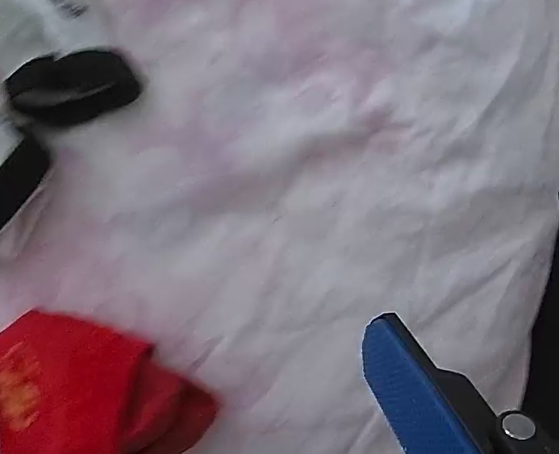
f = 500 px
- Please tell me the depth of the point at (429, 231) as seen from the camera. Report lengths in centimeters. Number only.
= 22.7
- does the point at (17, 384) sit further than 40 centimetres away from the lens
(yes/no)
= No
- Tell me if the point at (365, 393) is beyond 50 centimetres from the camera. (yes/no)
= No
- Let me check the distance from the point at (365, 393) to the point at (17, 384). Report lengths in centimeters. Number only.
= 14.4
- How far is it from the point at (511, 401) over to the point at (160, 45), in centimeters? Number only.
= 26.3
